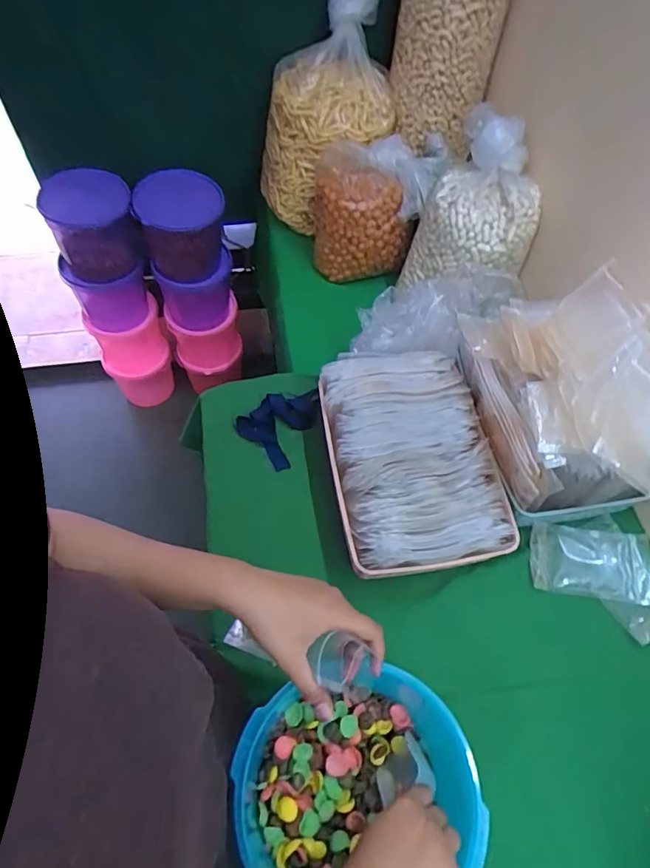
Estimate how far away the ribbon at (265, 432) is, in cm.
83.8
